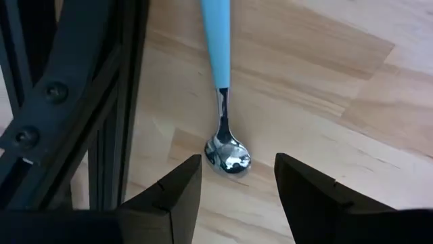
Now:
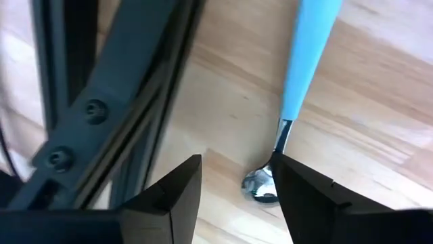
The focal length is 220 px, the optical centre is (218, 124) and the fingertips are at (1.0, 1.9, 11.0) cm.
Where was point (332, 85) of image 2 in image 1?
[270, 52]
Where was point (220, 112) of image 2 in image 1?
[180, 92]
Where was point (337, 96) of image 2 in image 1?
[276, 61]
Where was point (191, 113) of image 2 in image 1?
[154, 96]
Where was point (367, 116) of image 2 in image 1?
[303, 76]
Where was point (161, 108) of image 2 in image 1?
[125, 93]
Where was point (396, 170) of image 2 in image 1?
[338, 123]
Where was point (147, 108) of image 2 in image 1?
[108, 90]
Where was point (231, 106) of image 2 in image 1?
[188, 84]
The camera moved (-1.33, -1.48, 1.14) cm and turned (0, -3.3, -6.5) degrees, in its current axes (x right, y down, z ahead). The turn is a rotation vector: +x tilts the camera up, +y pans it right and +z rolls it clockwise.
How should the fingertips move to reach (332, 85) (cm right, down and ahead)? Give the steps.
In image 1: (270, 52)
Lens distortion: small
Corrected for the turn = (270, 52) rotated by (0, 3.3, 6.5) degrees = (292, 58)
Shift in x = 292 - 332 = -40 px
Pixels from centre = 292 - 218 = 74 px
Depth = (focal length * move right - pixels from centre * move ahead) / shift = (220 * (-1.33) - 74 * 1.14) / (-40) = (-292.6 - 84.36) / (-40) = -376.96 / (-40) = 9.4 cm
Right of the camera = (x - centre x) * depth / focal length = (332 - 218) * 9.4 / 220 = 4.9 cm
Down from the camera = (y - centre y) * depth / focal length = (85 - 124) * 9.4 / 220 = -1.7 cm
From the fingertips = (right, down, depth) - fingertips = (4.9, -1.7, 9.4) - (1.0, 1.9, 11.0) = (3.9, -3.6, -1.6) cm
Between the fingers? no
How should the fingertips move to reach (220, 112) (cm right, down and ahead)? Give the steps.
In image 1: (180, 92)
Lens distortion: small
Corrected for the turn = (180, 92) rotated by (0, 3.3, 6.5) degrees = (197, 89)
Shift in x = 197 - 220 = -23 px
Pixels from centre = 197 - 218 = -21 px
Depth = (focal length * move right - pixels from centre * move ahead) / shift = (220 * (-1.33) - (-21) * 1.14) / (-23) = (-292.6 - (-23.94)) / (-23) = -268.66 / (-23) = 11.7 cm
Right of the camera = (x - centre x) * depth / focal length = (220 - 218) * 11.7 / 220 = 0.1 cm
Down from the camera = (y - centre y) * depth / focal length = (112 - 124) * 11.7 / 220 = -0.6 cm
From the fingertips = (right, down, depth) - fingertips = (0.1, -0.6, 11.7) - (1.0, 1.9, 11.0) = (-0.9, -2.5, 0.7) cm
Between the fingers? no
